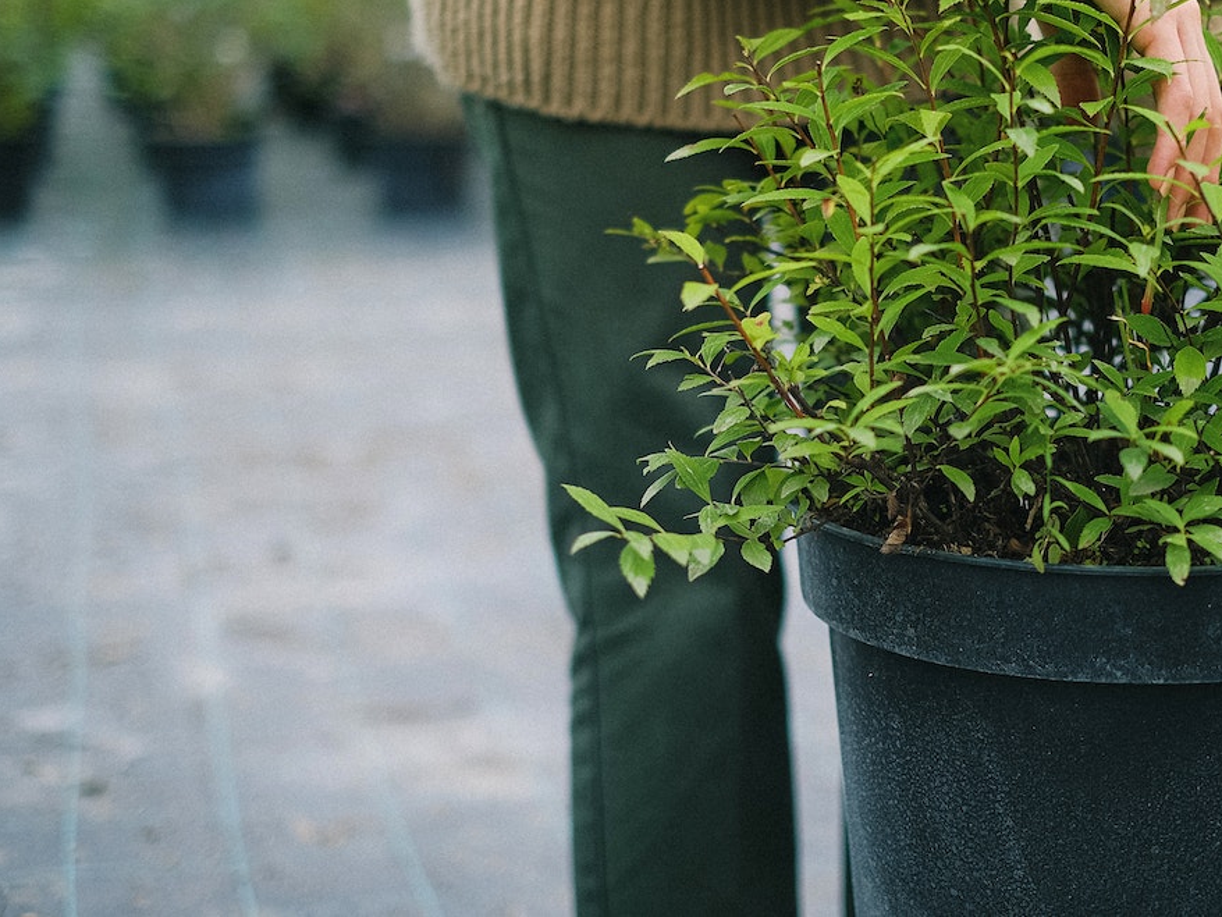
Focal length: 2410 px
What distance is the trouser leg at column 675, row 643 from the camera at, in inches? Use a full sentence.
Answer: The trouser leg at column 675, row 643 sits 64.0 in from the camera.
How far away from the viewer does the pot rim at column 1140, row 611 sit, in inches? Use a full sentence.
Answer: The pot rim at column 1140, row 611 is at a depth of 48.3 in.
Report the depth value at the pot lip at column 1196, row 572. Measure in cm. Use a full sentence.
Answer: Looking through the camera, the pot lip at column 1196, row 572 is about 121.7 cm away.
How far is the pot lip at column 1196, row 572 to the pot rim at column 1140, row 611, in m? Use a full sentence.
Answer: A straight line from the pot lip at column 1196, row 572 to the pot rim at column 1140, row 611 would be 0.035 m long.
